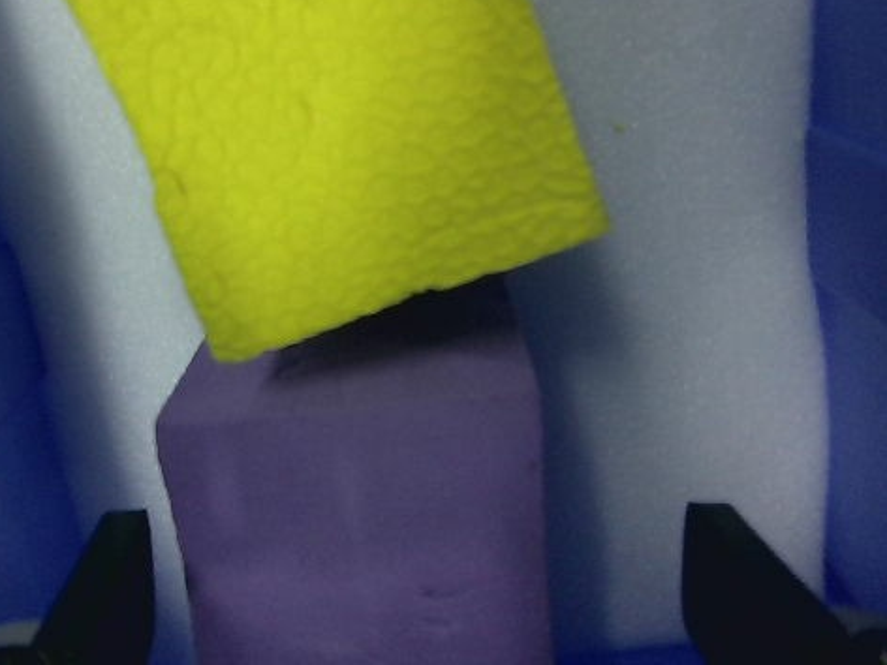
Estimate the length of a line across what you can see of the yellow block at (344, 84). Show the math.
Actual size ≈ 5.4 cm
Edge pixels: (146, 158), (532, 15)
Size in pixels = √((532 − 146)² + (158 − 15)²) = 412 px
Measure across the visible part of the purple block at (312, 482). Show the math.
Actual size ≈ 5.6 cm
Edge pixels: (170, 489), (539, 471)
Size in pixels = √((539 − 170)² + (489 − 471)²) = 369 px
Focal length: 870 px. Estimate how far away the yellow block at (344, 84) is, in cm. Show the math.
Distance from the camera = focal length × actual size / size in pixels = 870 × 5.4 / 412 = 11.4 cm
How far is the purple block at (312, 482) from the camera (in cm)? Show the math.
Distance from the camera = focal length × actual size / size in pixels = 870 × 5.6 / 369 = 13.2 cm
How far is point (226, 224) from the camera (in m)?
0.119
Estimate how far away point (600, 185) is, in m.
0.177
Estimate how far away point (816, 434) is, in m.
0.188
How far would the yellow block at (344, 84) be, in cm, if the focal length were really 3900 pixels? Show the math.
Distance from the camera = focal length × actual size / size in pixels = 3900 × 5.4 / 412 = 51.1 cm
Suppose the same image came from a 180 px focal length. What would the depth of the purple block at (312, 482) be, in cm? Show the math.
Distance from the camera = focal length × actual size / size in pixels = 180 × 5.6 / 369 = 2.7 cm
